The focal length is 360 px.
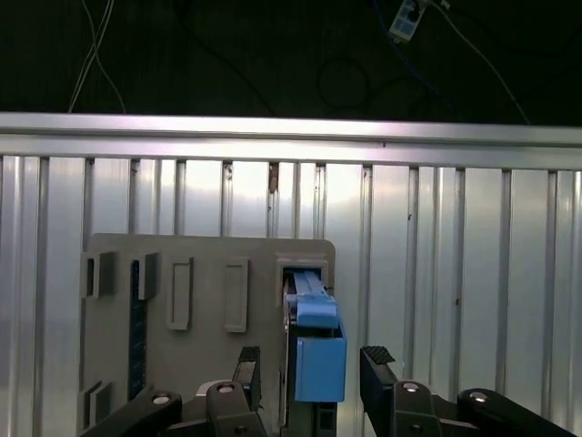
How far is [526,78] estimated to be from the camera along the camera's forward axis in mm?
1117

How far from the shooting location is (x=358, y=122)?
0.31 metres

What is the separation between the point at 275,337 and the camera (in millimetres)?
296

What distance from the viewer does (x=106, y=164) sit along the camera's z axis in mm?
308

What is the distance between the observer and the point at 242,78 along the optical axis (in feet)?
3.70

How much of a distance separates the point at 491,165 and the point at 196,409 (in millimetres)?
297

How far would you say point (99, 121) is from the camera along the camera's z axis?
308 mm

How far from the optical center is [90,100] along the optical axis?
1.14m

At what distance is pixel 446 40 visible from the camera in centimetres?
111.8

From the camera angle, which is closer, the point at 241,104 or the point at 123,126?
the point at 123,126

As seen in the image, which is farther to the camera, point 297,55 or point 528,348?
point 297,55

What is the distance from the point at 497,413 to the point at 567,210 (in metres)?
0.28

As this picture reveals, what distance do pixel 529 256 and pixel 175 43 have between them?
1.17 metres

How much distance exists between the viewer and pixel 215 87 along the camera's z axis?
3.712ft

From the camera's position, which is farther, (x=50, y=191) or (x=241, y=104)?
(x=241, y=104)

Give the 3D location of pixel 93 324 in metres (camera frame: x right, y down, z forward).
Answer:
(-0.164, 0.086, 0.301)

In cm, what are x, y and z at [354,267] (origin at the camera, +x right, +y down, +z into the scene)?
(5.5, 3.8, 30.6)

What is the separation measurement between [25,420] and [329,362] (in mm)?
312

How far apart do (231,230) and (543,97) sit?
1236 mm

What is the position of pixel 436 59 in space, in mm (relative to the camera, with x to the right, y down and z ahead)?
(460, -508, 1118)

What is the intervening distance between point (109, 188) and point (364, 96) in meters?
0.97
